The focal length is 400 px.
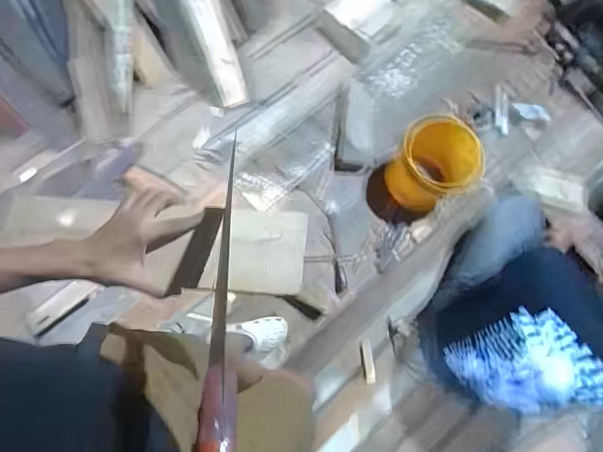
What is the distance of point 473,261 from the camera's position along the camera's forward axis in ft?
4.301

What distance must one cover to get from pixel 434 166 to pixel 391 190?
0.172 meters

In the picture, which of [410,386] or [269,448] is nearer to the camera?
[269,448]

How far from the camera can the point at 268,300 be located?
1382 mm

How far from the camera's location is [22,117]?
1.356 m

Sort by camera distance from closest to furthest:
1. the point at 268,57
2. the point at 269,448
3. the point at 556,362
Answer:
the point at 269,448 < the point at 556,362 < the point at 268,57

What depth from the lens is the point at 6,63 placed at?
122.7 cm

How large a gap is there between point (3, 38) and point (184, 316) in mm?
1028

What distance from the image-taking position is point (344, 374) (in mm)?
1235

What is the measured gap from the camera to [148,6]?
1.467m

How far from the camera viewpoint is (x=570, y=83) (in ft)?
5.371

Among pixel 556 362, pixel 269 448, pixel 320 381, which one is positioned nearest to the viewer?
pixel 269 448

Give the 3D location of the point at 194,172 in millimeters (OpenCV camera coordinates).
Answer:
(-399, -199, 1490)

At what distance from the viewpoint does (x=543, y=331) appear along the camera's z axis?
2.774ft

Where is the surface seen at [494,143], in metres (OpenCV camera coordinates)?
(0.751, -0.322, 1.607)

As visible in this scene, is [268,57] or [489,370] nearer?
[489,370]

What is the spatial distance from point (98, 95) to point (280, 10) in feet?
2.627

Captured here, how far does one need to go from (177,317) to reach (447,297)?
2.849 ft

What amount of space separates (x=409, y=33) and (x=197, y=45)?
832 millimetres

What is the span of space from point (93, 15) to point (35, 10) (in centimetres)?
17.1

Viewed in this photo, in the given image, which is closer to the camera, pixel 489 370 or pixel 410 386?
pixel 489 370

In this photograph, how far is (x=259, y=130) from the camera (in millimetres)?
1557

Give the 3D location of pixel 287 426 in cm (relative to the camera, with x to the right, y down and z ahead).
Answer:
(-2.3, 32.3, 64.7)
